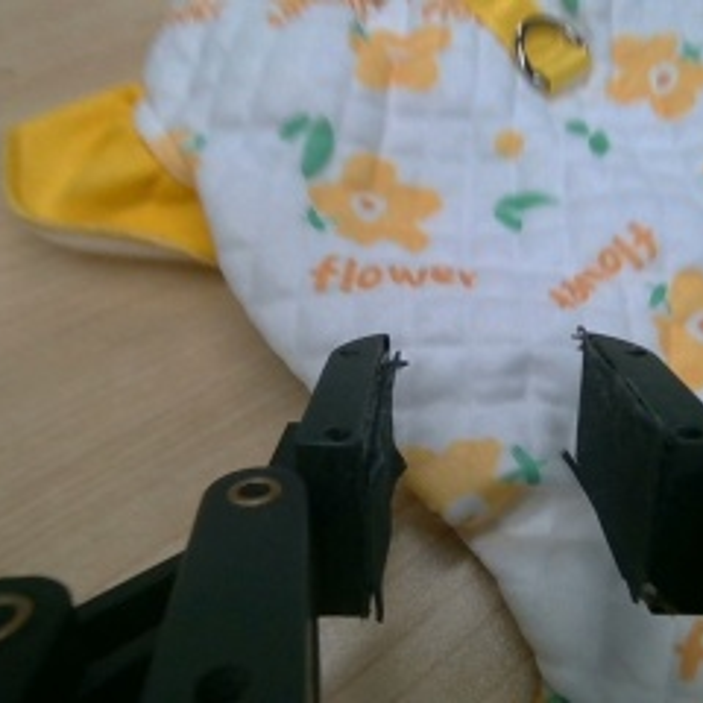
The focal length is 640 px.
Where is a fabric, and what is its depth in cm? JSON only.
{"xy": [92, 186], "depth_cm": 15.0}
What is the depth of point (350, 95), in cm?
15.2
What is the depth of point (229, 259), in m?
0.133
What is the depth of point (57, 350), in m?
0.141
